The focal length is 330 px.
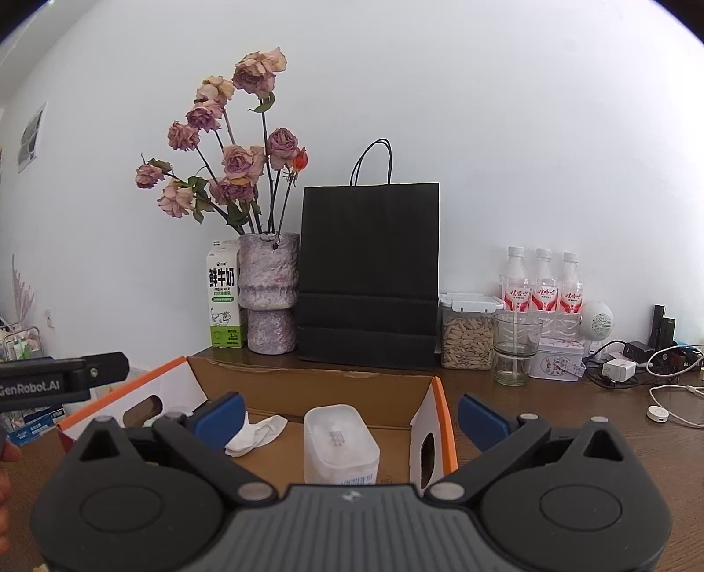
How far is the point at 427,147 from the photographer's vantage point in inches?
23.22

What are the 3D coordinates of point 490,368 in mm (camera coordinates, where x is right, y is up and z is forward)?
(250, -92, 551)

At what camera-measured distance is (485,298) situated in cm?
56.8

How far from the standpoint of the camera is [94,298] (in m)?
0.908

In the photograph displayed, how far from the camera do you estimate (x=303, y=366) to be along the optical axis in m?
0.585

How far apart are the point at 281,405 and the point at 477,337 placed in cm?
34.7

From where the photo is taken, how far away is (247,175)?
19.36 inches

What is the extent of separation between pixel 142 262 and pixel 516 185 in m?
0.988

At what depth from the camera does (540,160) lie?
0.539 m

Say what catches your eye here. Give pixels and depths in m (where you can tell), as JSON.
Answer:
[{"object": "translucent white plastic container", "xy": [339, 445], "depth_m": 0.202}, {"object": "tin", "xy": [556, 361], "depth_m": 0.484}, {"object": "glass", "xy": [514, 350]}]

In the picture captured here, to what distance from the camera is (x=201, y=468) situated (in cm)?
6.1

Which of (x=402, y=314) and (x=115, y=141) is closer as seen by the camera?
(x=402, y=314)

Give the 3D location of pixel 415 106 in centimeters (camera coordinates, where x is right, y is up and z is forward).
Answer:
(13.2, 44.5, 57.5)

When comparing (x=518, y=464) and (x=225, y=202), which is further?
(x=225, y=202)

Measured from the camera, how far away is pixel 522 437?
74 millimetres

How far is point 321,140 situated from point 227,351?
0.497 m

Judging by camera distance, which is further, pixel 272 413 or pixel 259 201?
pixel 259 201

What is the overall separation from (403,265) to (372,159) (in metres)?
0.249
